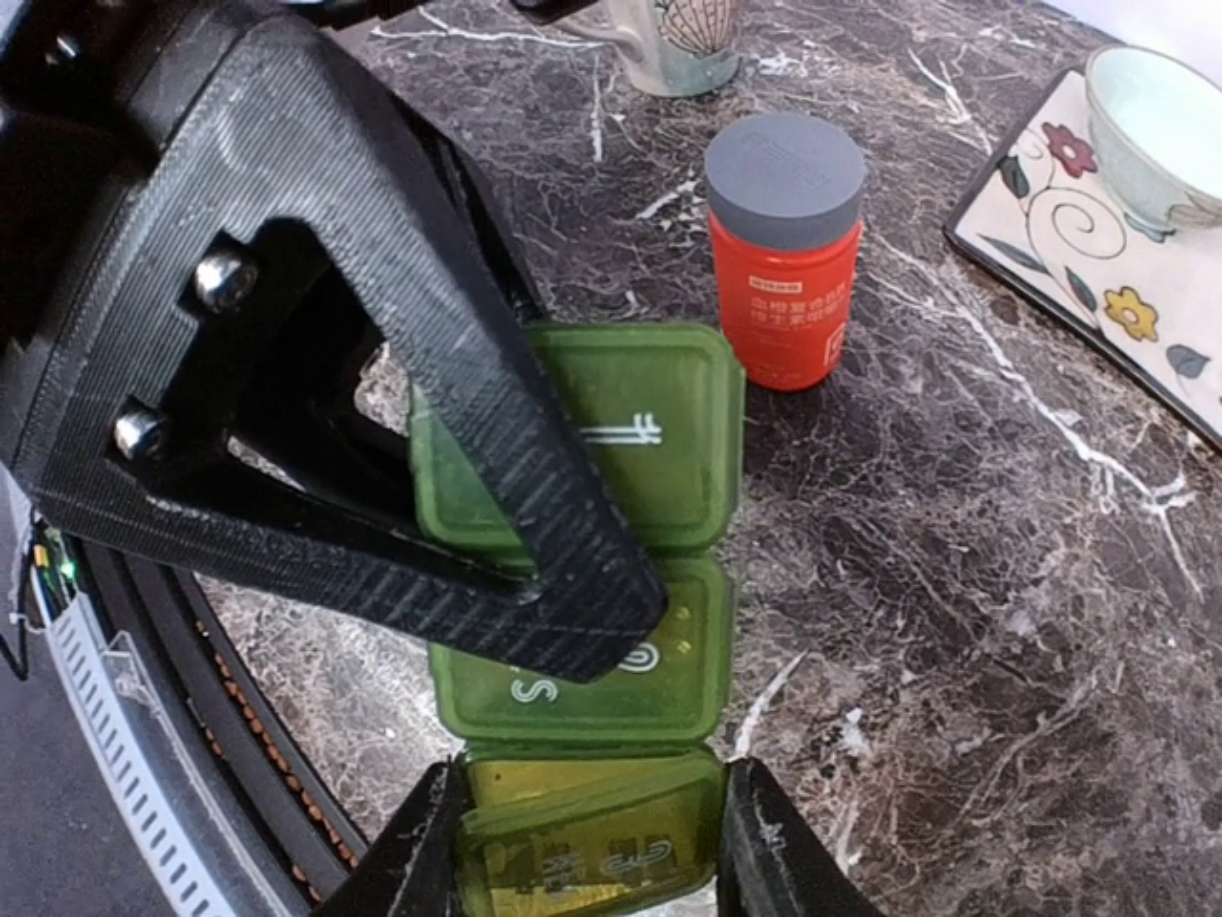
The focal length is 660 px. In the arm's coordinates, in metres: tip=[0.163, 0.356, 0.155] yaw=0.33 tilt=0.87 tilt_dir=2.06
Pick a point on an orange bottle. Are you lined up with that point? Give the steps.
Orange bottle: at (787, 172)
Spot straight below the gripper: (595, 791)
Gap right in the picture ≈ 0.053 m
Gap up in the picture ≈ 0.163 m
Picture right, in the arm's axes = (cos(yaw), sin(yaw)) = (cos(0.33), sin(0.33)) = (0.946, 0.324)
Picture up, in the arm's axes = (-sin(yaw), cos(yaw)) = (-0.324, 0.946)
Move = gap right · picture right + gap up · picture up = 0.053 · (0.946, 0.324) + 0.163 · (-0.324, 0.946) = (-0.003, 0.171) m
Target = tip + move = (0.163, 0.356) + (-0.003, 0.171) = (0.160, 0.527) m
Length of the move = √((-0.003)² + 0.171²) = 0.171 m
Lined up (within 0.02 m)? 0.171 ≥ 0.02, so no
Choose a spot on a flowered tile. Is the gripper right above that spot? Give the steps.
Flowered tile: at (1135, 287)
Spot straight below the gripper: (595, 791)
Gap right in the picture ≈ 0.247 m
Gap up in the picture ≈ 0.185 m
Picture right, in the arm's axes = (cos(yaw), sin(yaw)) = (cos(0.33), sin(0.33)) = (0.946, 0.324)
Picture up, in the arm's axes = (-sin(yaw), cos(yaw)) = (-0.324, 0.946)
Move = gap right · picture right + gap up · picture up = 0.247 · (0.946, 0.324) + 0.185 · (-0.324, 0.946) = (0.174, 0.255) m
Target = tip + move = (0.163, 0.356) + (0.174, 0.255) = (0.337, 0.611) m
Length of the move = √(0.174² + 0.255²) = 0.309 m
Lined up (within 0.02 m)? 0.309 ≥ 0.02, so no
